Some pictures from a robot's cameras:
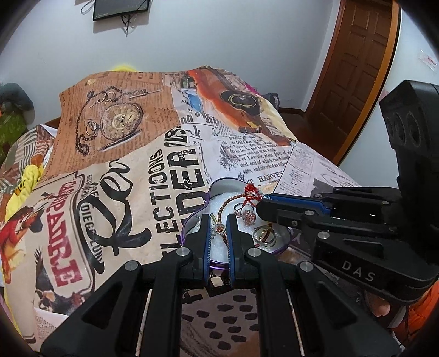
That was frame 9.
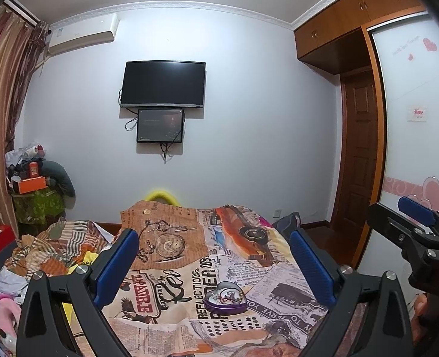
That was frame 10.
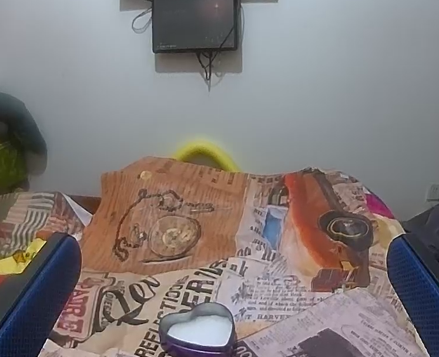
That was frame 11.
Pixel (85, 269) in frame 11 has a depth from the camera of 761 millimetres.
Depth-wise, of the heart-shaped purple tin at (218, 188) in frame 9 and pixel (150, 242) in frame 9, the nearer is pixel (150, 242) in frame 9.
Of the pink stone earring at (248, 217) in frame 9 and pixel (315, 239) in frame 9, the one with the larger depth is the pink stone earring at (248, 217) in frame 9.
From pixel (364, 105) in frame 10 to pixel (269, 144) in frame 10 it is 1260 millimetres.
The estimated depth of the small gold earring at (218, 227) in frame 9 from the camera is 148 millimetres.
